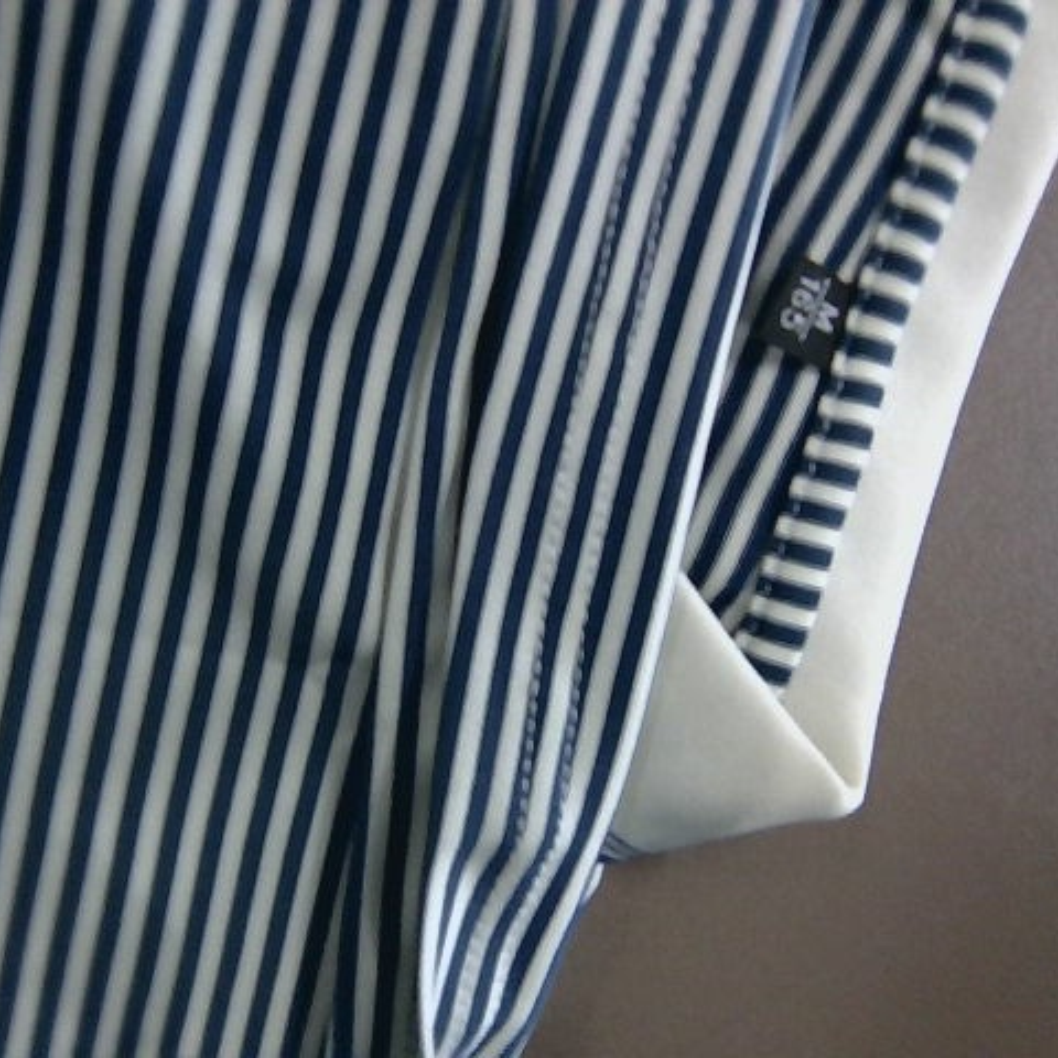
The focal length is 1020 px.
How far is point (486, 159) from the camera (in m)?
0.138
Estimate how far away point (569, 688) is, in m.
0.149
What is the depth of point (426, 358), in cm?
14.3
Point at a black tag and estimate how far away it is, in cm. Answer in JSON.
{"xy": [803, 314], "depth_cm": 15.8}
